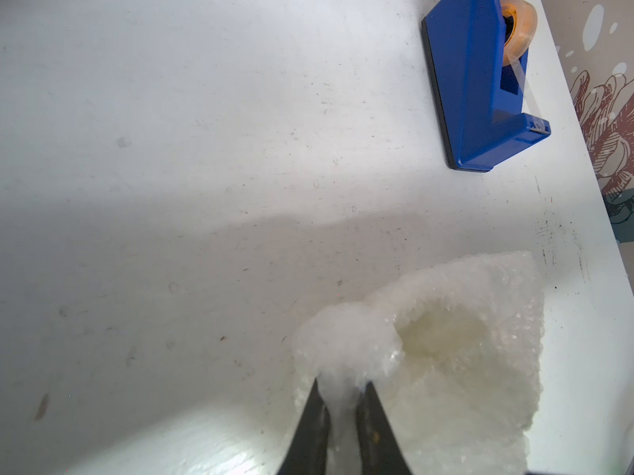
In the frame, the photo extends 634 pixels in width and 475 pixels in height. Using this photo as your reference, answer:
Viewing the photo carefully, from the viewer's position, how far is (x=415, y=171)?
21.9 cm

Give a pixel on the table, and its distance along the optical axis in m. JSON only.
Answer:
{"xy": [168, 164], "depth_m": 0.141}

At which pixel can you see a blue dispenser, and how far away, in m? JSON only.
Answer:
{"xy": [480, 90], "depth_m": 0.210}

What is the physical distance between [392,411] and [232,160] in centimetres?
14.5

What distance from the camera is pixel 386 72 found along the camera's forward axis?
0.740 feet

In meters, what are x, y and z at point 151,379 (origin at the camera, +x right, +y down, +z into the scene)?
(-0.071, 0.058, 0.124)

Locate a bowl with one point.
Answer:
(436,333)

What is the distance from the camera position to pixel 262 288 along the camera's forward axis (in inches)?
5.90

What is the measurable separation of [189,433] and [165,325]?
46 mm

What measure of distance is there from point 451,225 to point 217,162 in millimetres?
192

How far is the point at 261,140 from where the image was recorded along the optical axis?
0.16 meters

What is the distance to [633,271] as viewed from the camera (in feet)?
1.41

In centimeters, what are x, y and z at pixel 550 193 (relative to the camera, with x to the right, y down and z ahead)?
(31.2, -5.5, 32.6)

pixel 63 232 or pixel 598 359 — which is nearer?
pixel 63 232

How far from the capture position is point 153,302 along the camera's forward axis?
0.13m

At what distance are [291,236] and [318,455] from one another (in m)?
0.11

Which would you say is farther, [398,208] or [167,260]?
[398,208]

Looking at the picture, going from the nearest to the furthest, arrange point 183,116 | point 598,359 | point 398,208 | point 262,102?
1. point 183,116
2. point 262,102
3. point 398,208
4. point 598,359

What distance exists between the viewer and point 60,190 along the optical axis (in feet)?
0.40

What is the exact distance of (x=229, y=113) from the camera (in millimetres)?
159
